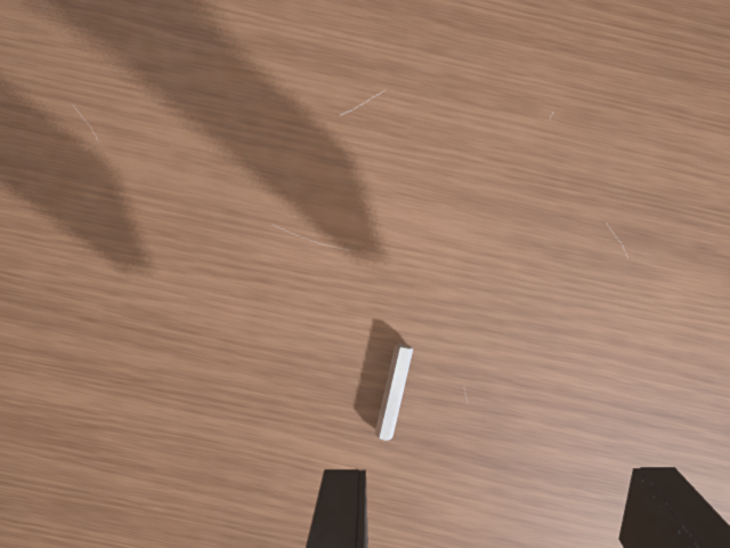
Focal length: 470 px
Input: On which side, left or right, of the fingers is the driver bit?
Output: left
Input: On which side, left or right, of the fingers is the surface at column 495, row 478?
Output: right
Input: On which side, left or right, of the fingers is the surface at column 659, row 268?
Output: right
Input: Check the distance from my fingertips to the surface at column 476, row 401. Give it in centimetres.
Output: 4.3
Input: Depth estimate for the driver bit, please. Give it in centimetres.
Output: 14.7
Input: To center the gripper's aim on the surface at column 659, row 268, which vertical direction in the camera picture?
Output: up
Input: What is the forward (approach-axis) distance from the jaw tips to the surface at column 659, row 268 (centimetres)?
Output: 5.4
